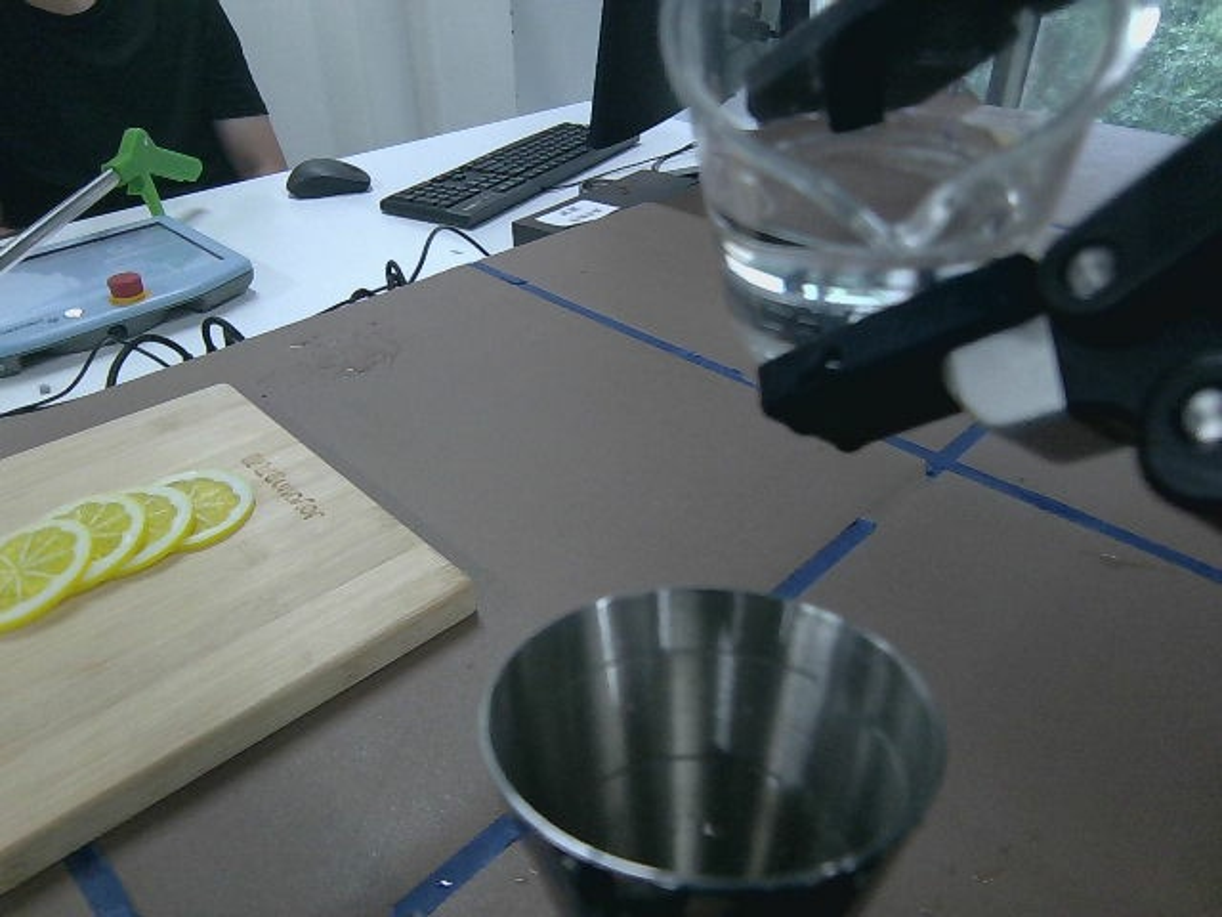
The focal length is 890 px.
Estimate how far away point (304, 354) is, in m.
0.570
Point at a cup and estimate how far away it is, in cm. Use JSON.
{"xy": [707, 753], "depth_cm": 17.2}
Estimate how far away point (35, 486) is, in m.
0.420
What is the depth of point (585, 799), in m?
0.165
